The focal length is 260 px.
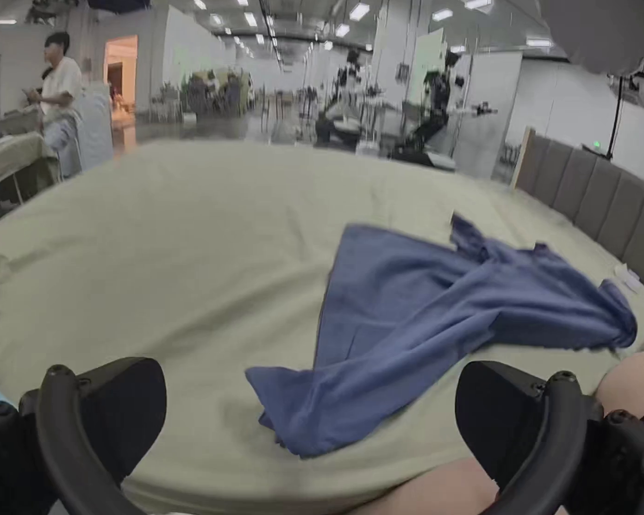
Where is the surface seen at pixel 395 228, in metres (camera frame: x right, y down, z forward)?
(0.141, -0.054, 0.489)

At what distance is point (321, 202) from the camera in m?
0.551

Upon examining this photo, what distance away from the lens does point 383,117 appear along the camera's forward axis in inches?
147.15

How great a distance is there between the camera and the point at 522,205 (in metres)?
0.914

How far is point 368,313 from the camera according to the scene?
28.8cm

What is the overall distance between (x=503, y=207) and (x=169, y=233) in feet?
3.362

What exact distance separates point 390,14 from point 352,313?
700.3 cm

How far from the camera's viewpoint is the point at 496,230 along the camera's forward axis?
1.929 feet

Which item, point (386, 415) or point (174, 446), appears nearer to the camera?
point (174, 446)

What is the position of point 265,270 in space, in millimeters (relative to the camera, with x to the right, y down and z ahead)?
(-71, 17, 326)

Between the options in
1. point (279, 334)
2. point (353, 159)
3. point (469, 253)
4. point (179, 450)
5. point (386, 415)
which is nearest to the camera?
point (179, 450)

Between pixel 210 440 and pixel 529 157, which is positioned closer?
pixel 210 440

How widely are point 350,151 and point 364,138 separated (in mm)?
868

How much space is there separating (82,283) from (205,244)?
0.599ft

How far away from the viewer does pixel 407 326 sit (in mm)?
275

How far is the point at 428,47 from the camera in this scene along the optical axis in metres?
3.020

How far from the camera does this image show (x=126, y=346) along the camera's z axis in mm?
192

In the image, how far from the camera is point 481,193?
0.913 metres

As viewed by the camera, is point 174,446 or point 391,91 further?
point 391,91

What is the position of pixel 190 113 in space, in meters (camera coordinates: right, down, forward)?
(-3.214, -3.472, 5.218)

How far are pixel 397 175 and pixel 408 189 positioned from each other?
0.580 feet

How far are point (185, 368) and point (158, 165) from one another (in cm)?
69.4

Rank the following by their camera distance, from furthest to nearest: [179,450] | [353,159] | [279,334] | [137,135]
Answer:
[137,135]
[353,159]
[279,334]
[179,450]
